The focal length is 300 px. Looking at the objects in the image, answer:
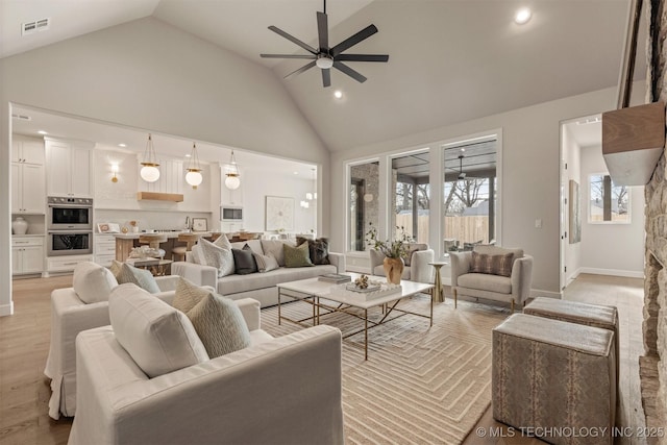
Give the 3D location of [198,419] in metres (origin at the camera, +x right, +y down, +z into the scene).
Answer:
(-0.41, 0.60, 0.93)

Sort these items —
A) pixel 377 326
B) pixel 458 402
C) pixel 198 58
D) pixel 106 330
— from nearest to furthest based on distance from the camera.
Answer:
pixel 106 330
pixel 458 402
pixel 377 326
pixel 198 58

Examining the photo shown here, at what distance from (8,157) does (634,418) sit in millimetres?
6115

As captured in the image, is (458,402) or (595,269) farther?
(595,269)

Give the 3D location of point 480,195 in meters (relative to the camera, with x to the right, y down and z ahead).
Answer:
(2.57, -0.47, 5.32)

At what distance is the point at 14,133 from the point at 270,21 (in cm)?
576

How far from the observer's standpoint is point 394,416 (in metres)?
1.78

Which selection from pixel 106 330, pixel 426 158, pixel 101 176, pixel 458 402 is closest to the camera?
pixel 106 330

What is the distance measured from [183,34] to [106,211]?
4826 millimetres

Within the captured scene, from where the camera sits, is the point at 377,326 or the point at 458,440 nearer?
the point at 458,440

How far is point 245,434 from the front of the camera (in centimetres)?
103

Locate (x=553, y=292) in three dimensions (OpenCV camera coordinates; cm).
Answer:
(317, 100, 438)

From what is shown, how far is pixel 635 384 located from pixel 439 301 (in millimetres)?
2171

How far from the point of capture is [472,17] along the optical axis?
3.87 meters

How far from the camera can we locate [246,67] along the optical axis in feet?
18.5

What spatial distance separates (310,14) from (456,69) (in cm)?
230

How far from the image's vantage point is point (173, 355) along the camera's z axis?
1045 mm

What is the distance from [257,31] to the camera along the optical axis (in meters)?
4.78

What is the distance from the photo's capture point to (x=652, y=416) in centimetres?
146

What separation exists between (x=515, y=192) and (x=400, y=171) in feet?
7.69

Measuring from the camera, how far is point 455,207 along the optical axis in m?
5.57

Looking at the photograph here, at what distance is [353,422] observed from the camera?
1.73 metres

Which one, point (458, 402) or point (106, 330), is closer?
point (106, 330)
